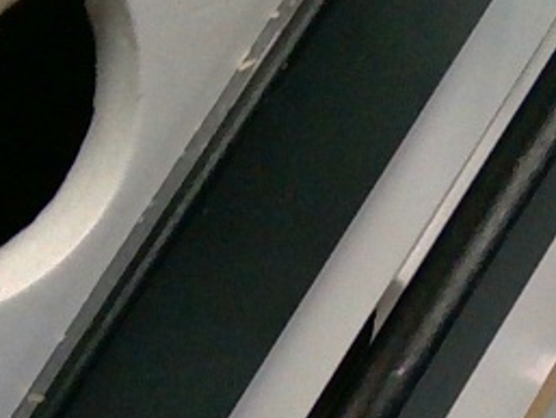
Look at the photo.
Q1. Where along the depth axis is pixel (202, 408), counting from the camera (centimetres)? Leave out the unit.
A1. 10.7

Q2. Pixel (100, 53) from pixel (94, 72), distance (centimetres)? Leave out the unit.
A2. 0.2

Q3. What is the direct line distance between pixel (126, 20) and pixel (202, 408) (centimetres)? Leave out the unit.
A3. 4.8

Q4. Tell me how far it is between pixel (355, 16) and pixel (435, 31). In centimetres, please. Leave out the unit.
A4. 1.7

